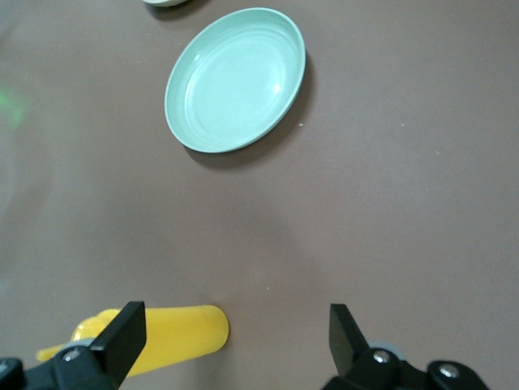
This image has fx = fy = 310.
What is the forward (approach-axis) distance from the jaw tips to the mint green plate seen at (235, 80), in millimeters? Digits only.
268
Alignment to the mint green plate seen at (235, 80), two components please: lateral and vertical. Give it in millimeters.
left 21; up 181
